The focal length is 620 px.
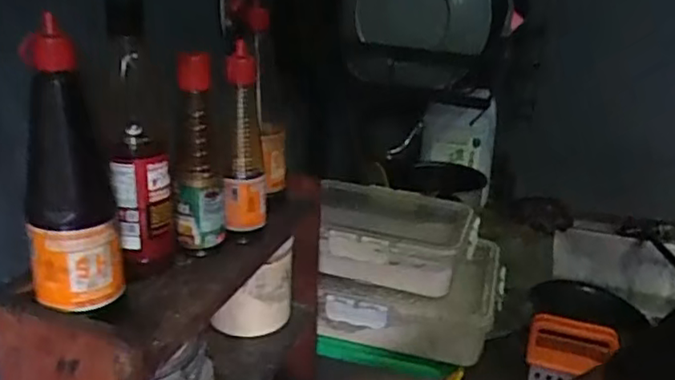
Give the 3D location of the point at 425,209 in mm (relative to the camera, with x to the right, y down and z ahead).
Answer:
(114, 26, 811)

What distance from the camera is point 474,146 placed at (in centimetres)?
158.6

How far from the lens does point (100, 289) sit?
1.332 feet

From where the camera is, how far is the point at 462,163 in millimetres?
1617

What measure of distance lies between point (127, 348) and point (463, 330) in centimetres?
40.3

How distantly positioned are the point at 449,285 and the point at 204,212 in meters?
0.324

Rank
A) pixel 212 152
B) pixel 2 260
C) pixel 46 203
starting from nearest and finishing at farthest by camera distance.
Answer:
pixel 46 203, pixel 2 260, pixel 212 152

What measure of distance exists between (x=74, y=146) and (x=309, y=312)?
0.375 m

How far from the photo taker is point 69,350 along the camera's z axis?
0.383 metres

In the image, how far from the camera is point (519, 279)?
1.493 metres

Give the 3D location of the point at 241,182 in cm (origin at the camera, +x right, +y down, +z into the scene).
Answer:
(-8.0, -0.6, 52.0)

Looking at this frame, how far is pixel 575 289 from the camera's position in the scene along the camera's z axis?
117.2 centimetres

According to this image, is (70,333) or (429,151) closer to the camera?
(70,333)

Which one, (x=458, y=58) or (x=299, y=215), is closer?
(x=299, y=215)

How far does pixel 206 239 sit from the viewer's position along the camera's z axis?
0.512 meters

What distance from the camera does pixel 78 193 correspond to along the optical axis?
378 mm

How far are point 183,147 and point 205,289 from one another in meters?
0.109

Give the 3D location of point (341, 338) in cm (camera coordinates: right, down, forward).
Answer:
(0.4, 17.4, 72.9)

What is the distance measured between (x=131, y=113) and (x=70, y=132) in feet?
0.258

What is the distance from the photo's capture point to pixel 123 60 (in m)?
0.435

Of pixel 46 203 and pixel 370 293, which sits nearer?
pixel 46 203

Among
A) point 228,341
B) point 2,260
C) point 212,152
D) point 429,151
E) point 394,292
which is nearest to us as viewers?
point 2,260

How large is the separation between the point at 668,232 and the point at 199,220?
1.442 m
